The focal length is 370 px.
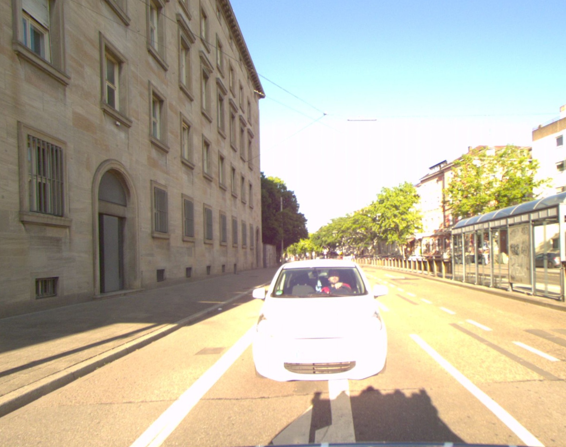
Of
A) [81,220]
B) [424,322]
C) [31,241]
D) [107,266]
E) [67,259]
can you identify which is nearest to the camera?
[424,322]

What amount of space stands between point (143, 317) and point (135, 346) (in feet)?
9.96

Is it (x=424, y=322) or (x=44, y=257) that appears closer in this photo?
(x=424, y=322)

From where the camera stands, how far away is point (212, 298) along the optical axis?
14305 mm

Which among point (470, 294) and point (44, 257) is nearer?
point (44, 257)

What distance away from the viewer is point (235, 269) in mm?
29998

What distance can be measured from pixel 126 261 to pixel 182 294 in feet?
8.00

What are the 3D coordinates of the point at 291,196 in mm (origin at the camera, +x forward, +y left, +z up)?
(61704, -1792, 4249)

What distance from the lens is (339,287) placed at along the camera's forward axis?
19.6 ft

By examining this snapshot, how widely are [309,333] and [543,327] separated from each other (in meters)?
6.00

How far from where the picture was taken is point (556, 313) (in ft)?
26.3

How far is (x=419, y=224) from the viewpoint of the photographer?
60.5 meters

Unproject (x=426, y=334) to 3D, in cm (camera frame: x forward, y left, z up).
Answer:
(694, -292, -224)

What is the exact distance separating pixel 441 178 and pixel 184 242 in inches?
2123

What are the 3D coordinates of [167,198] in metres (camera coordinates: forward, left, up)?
(18.06, 5.21, 1.09)

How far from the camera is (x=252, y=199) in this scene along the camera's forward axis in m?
38.0

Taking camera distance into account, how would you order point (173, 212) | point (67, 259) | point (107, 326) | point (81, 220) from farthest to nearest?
point (173, 212) → point (81, 220) → point (67, 259) → point (107, 326)

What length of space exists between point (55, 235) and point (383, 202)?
6226cm

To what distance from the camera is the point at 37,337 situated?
774 centimetres

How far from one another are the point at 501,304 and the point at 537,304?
3.81 feet

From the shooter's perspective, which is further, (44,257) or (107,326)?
(44,257)

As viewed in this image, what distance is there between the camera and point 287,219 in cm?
5445

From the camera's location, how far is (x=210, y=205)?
24.3 meters
